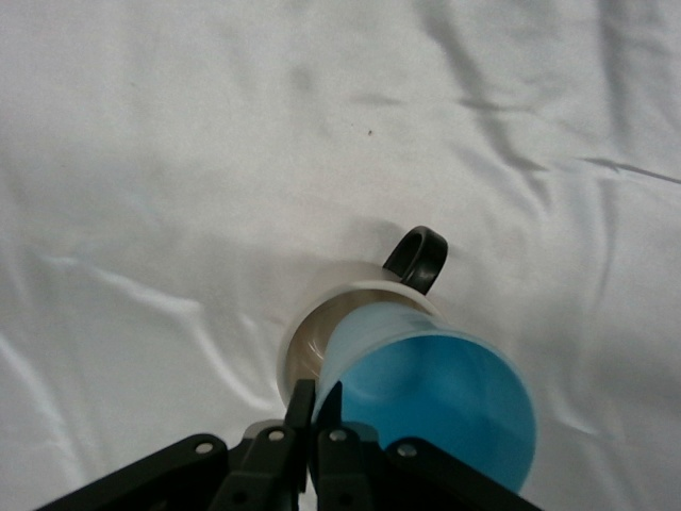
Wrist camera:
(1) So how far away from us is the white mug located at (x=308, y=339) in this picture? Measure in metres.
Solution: It's 0.262 metres away.
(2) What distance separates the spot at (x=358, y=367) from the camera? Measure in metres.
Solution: I'd say 0.215 metres.
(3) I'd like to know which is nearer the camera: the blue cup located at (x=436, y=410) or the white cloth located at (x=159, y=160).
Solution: The blue cup is nearer the lens.
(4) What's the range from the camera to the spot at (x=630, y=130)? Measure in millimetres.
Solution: It's about 281 millimetres away.
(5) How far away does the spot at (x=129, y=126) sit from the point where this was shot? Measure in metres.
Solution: That's 0.268 metres.
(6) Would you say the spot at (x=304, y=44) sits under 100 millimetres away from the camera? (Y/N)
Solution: N
